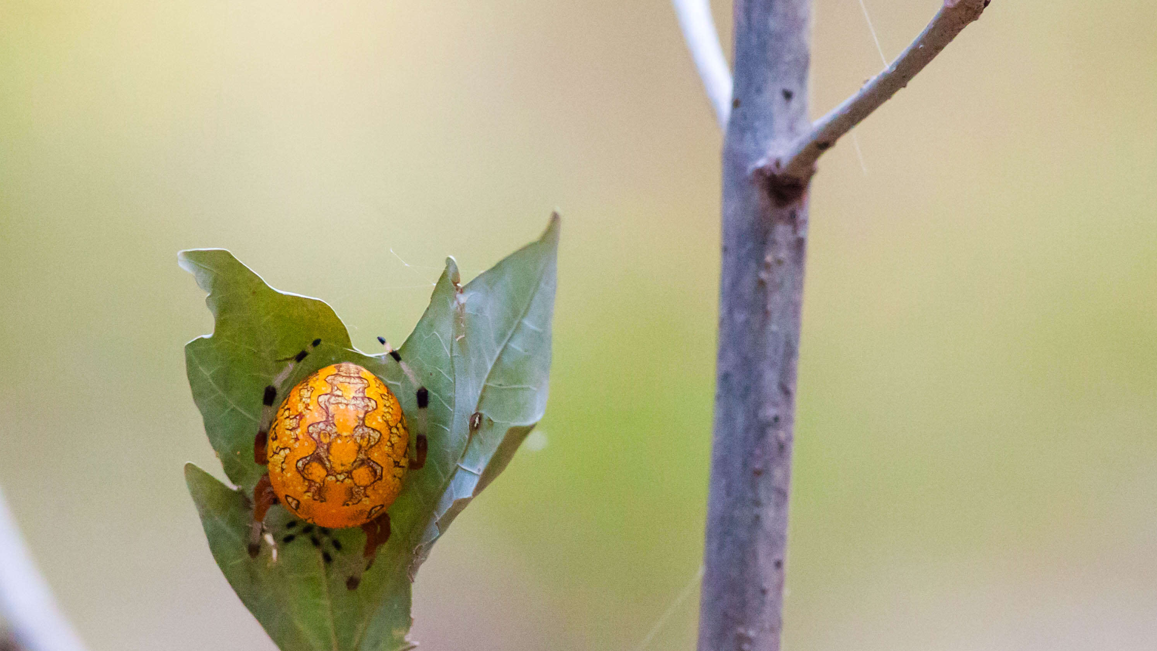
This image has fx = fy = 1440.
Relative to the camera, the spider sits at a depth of 117 mm.
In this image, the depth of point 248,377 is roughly 123 mm.
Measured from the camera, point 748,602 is 130 mm away.
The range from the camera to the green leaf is 120 mm.
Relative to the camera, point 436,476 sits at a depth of 121 mm.
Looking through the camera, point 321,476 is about 118 mm away.
